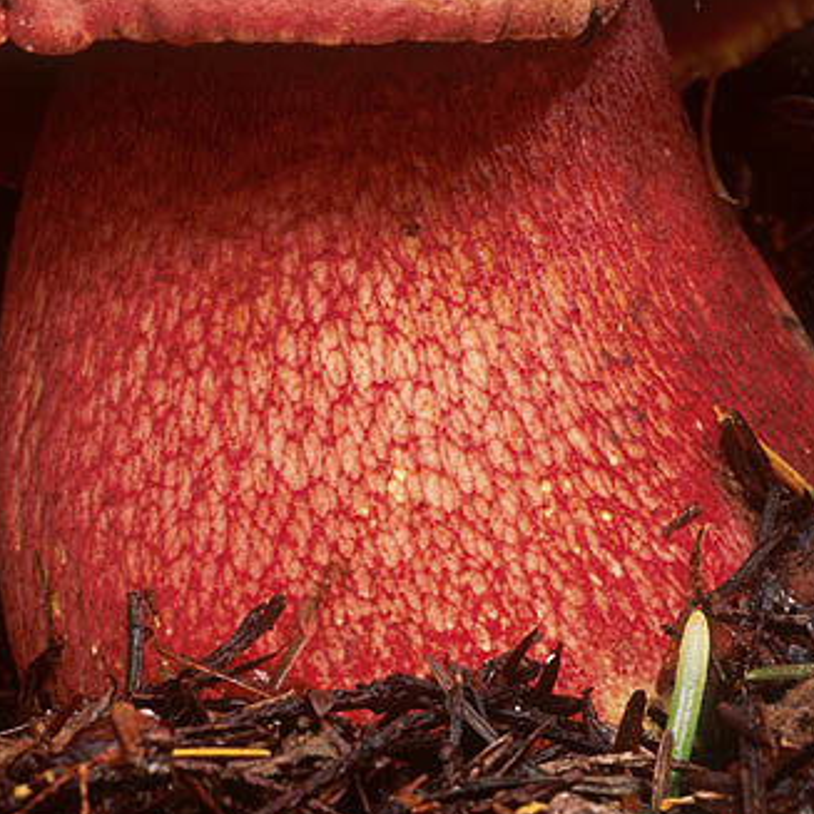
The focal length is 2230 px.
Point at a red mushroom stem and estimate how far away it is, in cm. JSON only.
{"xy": [382, 357], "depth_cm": 27.8}
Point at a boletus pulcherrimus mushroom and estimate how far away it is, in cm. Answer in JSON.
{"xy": [332, 80], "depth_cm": 28.3}
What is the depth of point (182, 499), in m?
0.278
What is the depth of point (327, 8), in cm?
24.8
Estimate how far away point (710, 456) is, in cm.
28.8
